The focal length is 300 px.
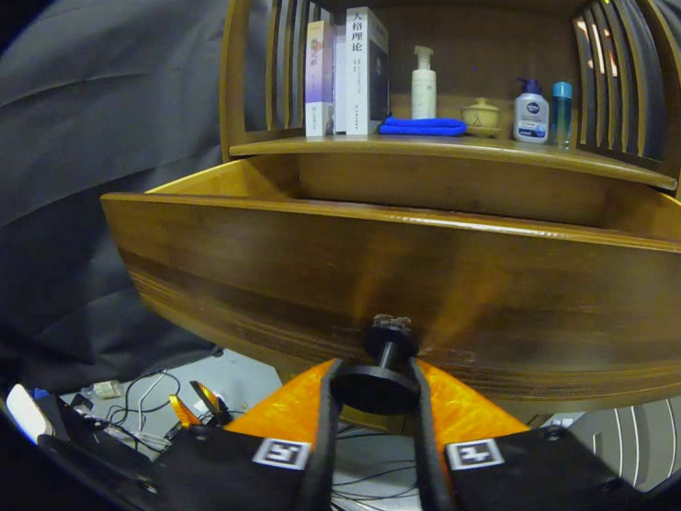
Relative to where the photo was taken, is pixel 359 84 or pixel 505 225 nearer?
pixel 505 225

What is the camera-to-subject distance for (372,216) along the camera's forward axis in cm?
11.3

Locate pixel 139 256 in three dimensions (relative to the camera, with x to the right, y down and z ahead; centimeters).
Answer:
(-17.7, 0.3, 22.1)

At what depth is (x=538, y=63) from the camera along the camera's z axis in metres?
0.38

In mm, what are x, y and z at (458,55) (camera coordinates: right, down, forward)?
(219, -464, 443)

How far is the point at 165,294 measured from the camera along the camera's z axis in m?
0.23

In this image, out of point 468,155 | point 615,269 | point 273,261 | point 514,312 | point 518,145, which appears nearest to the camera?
point 615,269

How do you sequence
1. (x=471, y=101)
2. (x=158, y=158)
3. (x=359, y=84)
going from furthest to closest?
(x=158, y=158) → (x=471, y=101) → (x=359, y=84)

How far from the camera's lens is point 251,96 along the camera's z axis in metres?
0.85

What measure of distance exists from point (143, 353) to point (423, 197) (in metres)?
1.19

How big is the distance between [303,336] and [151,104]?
940 mm

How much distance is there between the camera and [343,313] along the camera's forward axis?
0.484 feet

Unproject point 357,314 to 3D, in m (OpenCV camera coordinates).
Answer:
(0.008, 0.033, 0.144)

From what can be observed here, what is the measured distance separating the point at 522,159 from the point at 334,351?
9.47 inches

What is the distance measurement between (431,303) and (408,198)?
323mm

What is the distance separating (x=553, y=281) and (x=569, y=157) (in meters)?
0.21

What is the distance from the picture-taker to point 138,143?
2.215ft

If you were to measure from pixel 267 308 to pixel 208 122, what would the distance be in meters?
0.92

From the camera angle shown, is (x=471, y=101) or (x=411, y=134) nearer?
(x=411, y=134)

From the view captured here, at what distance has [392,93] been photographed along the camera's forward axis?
1.743ft

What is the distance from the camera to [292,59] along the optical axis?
15.99 inches

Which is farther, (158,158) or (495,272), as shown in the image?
(158,158)

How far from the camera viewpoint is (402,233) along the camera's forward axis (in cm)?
11.1
